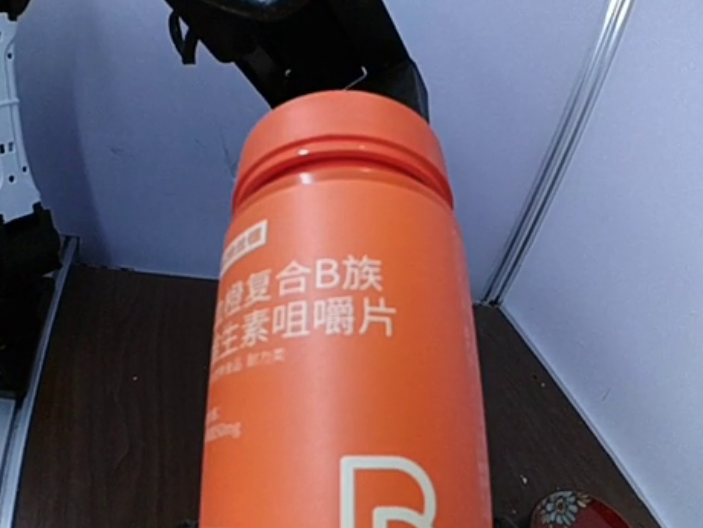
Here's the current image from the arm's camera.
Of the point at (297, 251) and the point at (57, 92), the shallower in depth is the point at (297, 251).
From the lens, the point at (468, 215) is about 85.6 cm away.
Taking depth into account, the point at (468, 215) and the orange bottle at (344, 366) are 81.3 cm apart.
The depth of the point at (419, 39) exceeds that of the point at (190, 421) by 18.7 cm.
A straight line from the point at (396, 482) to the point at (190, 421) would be 46.5 cm long.
